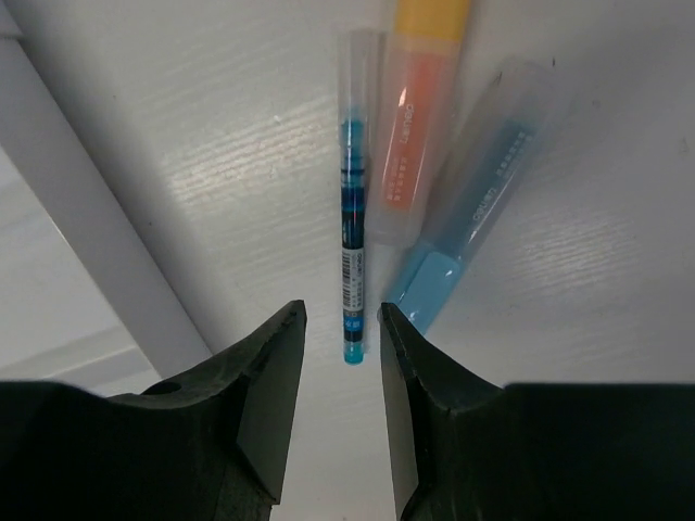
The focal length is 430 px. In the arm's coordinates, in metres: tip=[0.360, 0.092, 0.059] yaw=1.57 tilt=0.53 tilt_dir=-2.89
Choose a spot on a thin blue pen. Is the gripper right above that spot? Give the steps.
Thin blue pen: pixel (350, 250)
Spot straight below the gripper: (357, 270)
Offset right in the image ≈ -0.003 m
Offset up in the image ≈ 0.010 m
Image right, in the arm's axes = (cos(yaw), sin(yaw)) = (cos(1.57), sin(1.57)) = (0.001, 1.000)
Image up, in the arm's axes = (-sin(yaw), cos(yaw)) = (-1.000, 0.001)
Move = offset right · image right + offset up · image up = -0.003 · (0.001, 1.000) + 0.010 · (-1.000, 0.001) = (-0.010, -0.003) m
Goal = tip + move = (0.360, 0.092) + (-0.010, -0.003) = (0.350, 0.089) m
Distance to move = √((-0.010)² + (-0.003)²) = 0.010 m
Lined up (within 0.02 m)? 0.010 < 0.02, so yes
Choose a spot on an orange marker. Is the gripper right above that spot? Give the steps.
Orange marker: pixel (418, 119)
Spot straight below the gripper: (357, 270)
Offset right in the image ≈ 0.024 m
Offset up in the image ≈ 0.063 m
Image right, in the arm's axes = (cos(yaw), sin(yaw)) = (cos(1.57), sin(1.57)) = (0.001, 1.000)
Image up, in the arm's axes = (-sin(yaw), cos(yaw)) = (-1.000, 0.001)
Move = offset right · image right + offset up · image up = 0.024 · (0.001, 1.000) + 0.063 · (-1.000, 0.001) = (-0.063, 0.024) m
Goal = tip + move = (0.360, 0.092) + (-0.063, 0.024) = (0.297, 0.116) m
Distance to move = √((-0.063)² + 0.024²) = 0.067 m
Lined up (within 0.02 m)? 0.067 ≥ 0.02, so no
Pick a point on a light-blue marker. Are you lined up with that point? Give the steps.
Light-blue marker: pixel (477, 195)
Spot straight below the gripper: (357, 270)
Offset right in the image ≈ 0.047 m
Offset up in the image ≈ 0.035 m
Image right, in the arm's axes = (cos(yaw), sin(yaw)) = (cos(1.57), sin(1.57)) = (0.001, 1.000)
Image up, in the arm's axes = (-sin(yaw), cos(yaw)) = (-1.000, 0.001)
Move = offset right · image right + offset up · image up = 0.047 · (0.001, 1.000) + 0.035 · (-1.000, 0.001) = (-0.035, 0.047) m
Goal = tip + move = (0.360, 0.092) + (-0.035, 0.047) = (0.325, 0.139) m
Distance to move = √((-0.035)² + 0.047²) = 0.059 m
Lined up (within 0.02 m)? 0.059 ≥ 0.02, so no
